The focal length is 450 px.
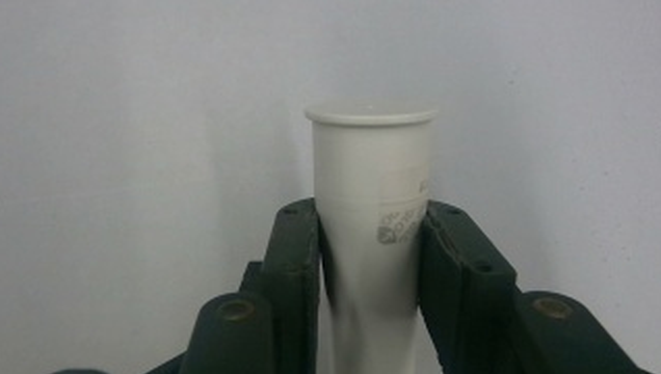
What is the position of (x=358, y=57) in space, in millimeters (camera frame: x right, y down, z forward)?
(10, -45, 159)

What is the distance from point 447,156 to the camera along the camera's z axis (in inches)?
6.10

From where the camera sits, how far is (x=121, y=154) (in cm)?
14.3

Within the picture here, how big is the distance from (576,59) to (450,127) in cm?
5.7

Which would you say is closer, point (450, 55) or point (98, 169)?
point (98, 169)

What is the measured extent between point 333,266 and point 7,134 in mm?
117

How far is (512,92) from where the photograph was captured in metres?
0.162

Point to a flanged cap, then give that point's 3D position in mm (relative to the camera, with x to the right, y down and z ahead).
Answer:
(371,264), at (8, 16, 90)

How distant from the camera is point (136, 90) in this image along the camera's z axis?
148mm

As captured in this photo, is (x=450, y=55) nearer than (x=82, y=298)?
No

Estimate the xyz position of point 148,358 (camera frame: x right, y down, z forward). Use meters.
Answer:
(-0.054, 0.051, 0.132)

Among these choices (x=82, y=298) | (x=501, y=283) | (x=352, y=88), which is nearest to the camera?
(x=501, y=283)

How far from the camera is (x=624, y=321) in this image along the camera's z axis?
0.150 m

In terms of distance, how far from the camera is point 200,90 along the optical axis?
150 millimetres

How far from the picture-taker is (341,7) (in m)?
0.162

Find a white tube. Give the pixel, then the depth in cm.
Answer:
[373,221], 8.8 cm

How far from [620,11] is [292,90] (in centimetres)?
12.9

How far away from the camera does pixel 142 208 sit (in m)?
0.141

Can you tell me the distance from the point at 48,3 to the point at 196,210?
85 millimetres
